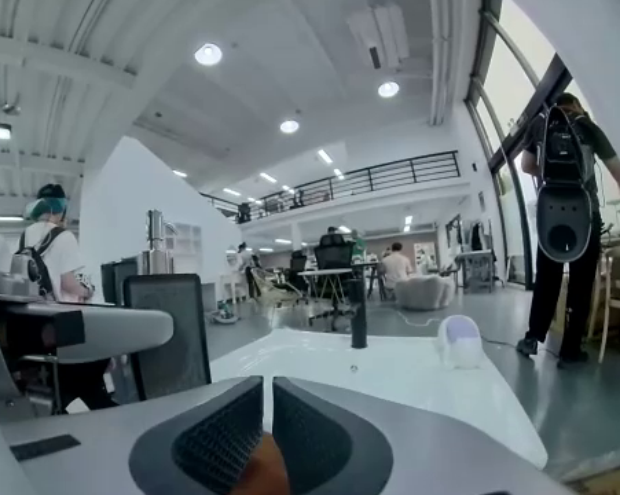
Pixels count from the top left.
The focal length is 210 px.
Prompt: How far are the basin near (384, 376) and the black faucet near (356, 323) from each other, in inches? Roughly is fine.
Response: 6 in

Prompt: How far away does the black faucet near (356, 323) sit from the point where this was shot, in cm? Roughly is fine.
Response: 52 cm

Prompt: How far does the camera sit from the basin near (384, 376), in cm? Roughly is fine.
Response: 37 cm

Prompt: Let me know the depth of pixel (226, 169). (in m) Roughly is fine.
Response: 7.62 m

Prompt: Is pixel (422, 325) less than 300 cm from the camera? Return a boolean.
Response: true

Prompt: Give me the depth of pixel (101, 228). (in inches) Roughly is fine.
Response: 83 in

